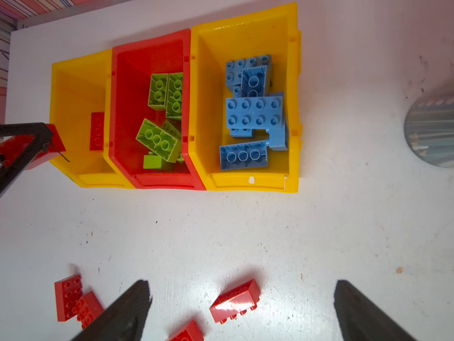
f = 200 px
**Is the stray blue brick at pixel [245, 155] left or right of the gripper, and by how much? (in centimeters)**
right 1.2

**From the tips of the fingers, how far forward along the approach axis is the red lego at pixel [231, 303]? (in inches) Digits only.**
4.0

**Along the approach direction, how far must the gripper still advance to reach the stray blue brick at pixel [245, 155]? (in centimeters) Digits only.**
19.4

